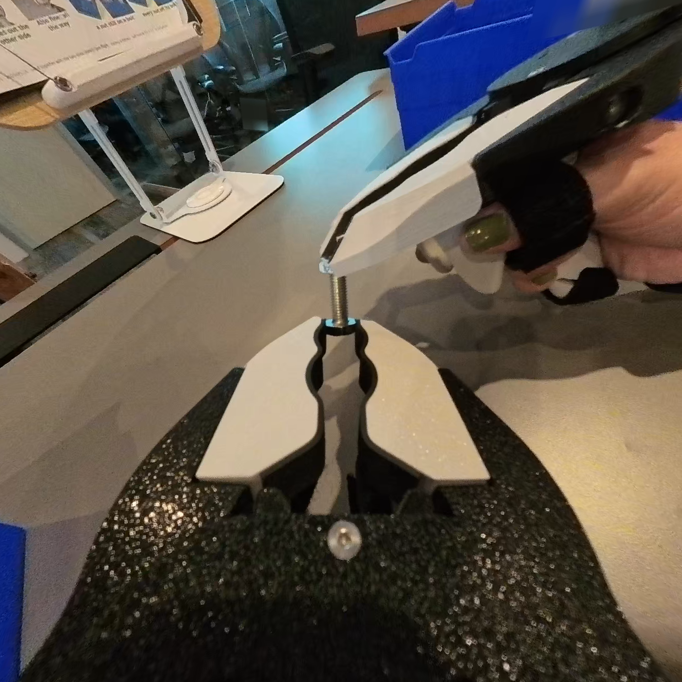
Can you tell how far the silver bolt @ (338, 299) is from the camera?
1) 0.204 m
2) 0.125 m
2) 0.125 m
Can you tell how far the point at (152, 641) is from the camera?
1) 0.066 m
2) 0.023 m
3) 0.039 m
4) 0.014 m
3) 0.039 m
Can you tell how far the point at (150, 32) is from the camera?
1) 0.533 m
2) 0.202 m
3) 0.125 m
4) 0.328 m
4) 0.328 m
